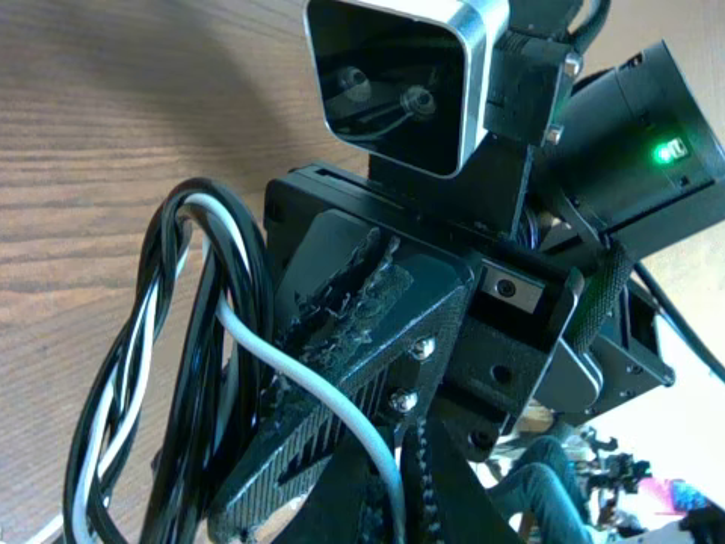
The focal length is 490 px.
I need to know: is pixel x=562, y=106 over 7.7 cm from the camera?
Yes.
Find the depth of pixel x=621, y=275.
Seen from the camera, pixel x=621, y=275 lies at a depth of 19.8 cm.
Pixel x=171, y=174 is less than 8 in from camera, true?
No.
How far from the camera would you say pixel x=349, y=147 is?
The camera is separated from pixel x=349, y=147 by 60.4 cm.
